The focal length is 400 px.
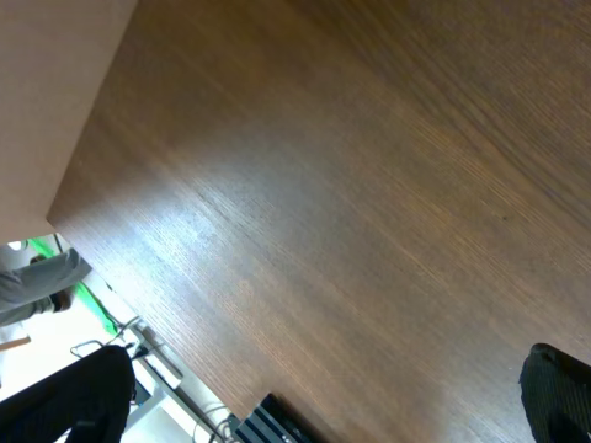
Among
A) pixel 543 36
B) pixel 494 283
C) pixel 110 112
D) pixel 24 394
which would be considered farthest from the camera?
pixel 110 112

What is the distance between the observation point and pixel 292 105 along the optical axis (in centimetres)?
36.3

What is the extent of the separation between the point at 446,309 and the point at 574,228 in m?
0.12

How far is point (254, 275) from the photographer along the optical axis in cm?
41.6

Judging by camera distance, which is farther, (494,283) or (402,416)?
(402,416)

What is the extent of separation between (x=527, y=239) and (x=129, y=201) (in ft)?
1.34

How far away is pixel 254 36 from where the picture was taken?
1.203ft

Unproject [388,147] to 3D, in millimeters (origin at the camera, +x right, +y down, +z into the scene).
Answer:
(79, -63, 331)

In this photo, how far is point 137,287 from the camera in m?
0.49

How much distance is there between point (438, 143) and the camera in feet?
1.03

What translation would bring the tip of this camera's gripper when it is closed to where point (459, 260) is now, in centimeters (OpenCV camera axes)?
(12.9, -0.2, 22.7)

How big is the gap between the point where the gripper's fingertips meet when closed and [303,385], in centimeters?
34.9

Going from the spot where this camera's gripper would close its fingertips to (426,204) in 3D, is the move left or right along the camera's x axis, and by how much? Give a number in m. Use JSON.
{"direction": "right", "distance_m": 0.102}

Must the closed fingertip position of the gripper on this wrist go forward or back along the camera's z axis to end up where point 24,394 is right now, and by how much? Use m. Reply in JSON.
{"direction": "back", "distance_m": 0.022}

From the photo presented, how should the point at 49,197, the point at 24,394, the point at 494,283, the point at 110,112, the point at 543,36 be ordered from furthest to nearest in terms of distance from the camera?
the point at 49,197 > the point at 110,112 > the point at 494,283 > the point at 543,36 > the point at 24,394

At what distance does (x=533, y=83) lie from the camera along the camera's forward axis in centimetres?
27.6

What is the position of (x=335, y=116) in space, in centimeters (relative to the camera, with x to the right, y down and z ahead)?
(3.5, -9.2, 34.7)

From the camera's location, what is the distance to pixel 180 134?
0.42 meters

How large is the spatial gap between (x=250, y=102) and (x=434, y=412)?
1.101ft

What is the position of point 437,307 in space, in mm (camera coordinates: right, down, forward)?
(124, 75, 338)

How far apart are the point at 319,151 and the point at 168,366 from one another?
1.64 meters

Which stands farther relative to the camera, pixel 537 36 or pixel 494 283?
pixel 494 283

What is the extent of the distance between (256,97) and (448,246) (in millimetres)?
219

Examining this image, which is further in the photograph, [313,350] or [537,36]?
[313,350]

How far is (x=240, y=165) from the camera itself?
39.8cm

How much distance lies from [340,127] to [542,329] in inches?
9.30

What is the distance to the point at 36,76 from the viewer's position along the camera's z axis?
400 mm
